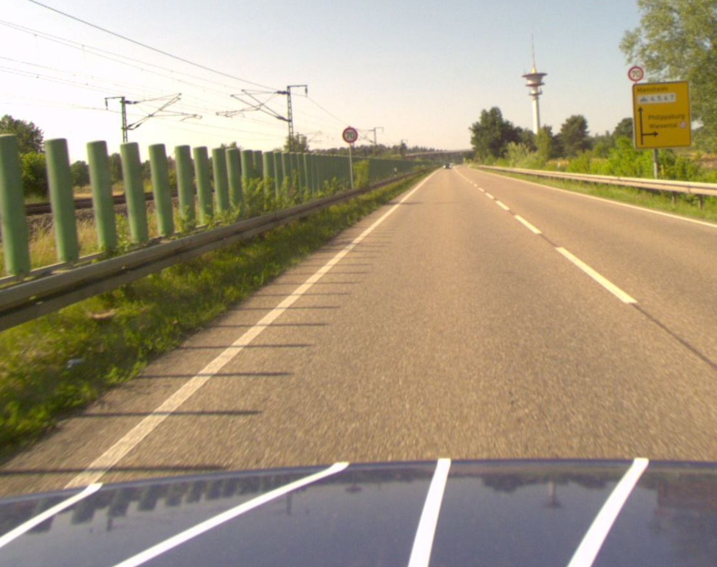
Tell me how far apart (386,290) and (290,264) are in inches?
97.2

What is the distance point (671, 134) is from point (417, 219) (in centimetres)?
1102

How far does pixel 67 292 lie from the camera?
18.4ft

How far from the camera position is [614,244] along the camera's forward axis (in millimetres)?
10393

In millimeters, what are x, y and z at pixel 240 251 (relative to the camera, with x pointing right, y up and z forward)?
(-2008, 618, 10761)

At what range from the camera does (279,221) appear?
11770 millimetres

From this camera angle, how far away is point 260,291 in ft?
26.3

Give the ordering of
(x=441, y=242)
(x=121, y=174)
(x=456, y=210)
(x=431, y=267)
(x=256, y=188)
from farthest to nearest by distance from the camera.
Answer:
1. (x=456, y=210)
2. (x=441, y=242)
3. (x=256, y=188)
4. (x=431, y=267)
5. (x=121, y=174)

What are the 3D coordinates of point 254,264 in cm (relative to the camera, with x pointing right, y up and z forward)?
(-161, 35, 982)

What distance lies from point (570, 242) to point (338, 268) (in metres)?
4.58

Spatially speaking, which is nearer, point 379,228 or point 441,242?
point 441,242

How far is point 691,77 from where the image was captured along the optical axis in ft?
77.8

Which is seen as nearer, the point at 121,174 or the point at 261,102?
the point at 121,174

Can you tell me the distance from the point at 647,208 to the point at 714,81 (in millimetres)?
10566

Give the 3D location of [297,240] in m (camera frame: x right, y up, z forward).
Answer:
(-1.18, 0.92, 12.35)

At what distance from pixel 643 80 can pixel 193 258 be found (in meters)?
18.5

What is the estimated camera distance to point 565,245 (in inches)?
419

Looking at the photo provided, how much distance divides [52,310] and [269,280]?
3431mm

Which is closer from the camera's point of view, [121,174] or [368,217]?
[121,174]

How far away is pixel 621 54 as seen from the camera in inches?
927

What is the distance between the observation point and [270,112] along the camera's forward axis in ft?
150

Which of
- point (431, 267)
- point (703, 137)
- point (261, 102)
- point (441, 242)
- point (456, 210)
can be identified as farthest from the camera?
point (261, 102)

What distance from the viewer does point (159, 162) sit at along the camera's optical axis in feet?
25.7
